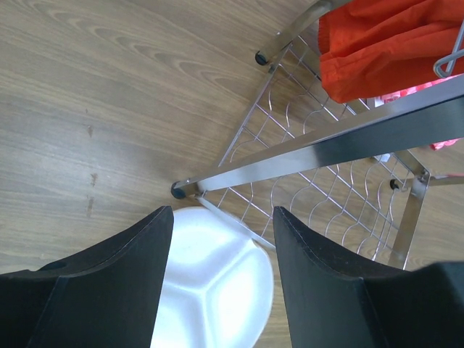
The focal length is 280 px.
<question>How far is it from the fingertips to the orange cloth at x=380, y=46 (centimetres)? Answer in JSON.</question>
<answer>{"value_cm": 30.0}</answer>
<question>After a 9 centimetres push forward along its pointing axis, is the end effector still shy of the white divided plate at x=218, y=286? Answer in JSON.</question>
<answer>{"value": false}</answer>
<question>distance left right from fingers to the white divided plate (centimetres)? Answer in JSON. Use signs: + is right.</question>
<answer>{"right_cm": -1.4}</answer>
